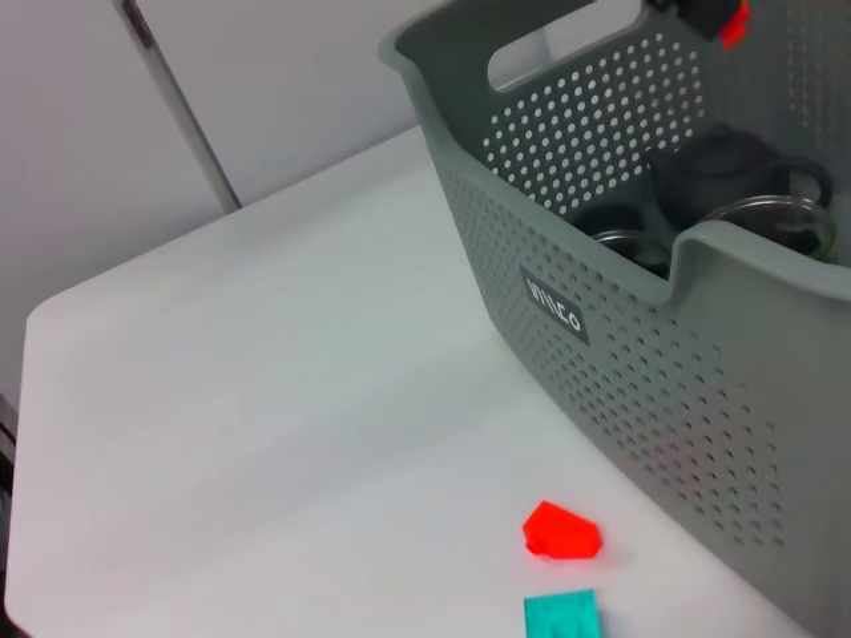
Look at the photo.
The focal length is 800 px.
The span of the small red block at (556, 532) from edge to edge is 2.2 cm.
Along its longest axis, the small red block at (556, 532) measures 3.4 cm.
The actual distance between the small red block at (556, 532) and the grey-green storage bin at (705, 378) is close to 13.4 cm.
